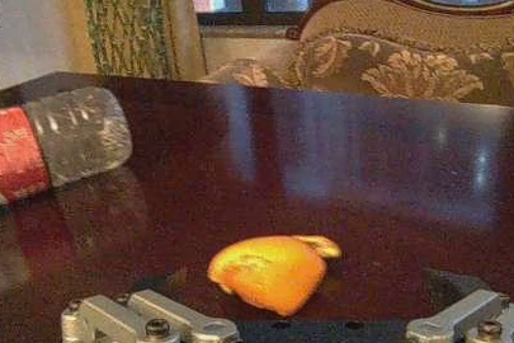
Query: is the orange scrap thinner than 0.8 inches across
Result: Nope
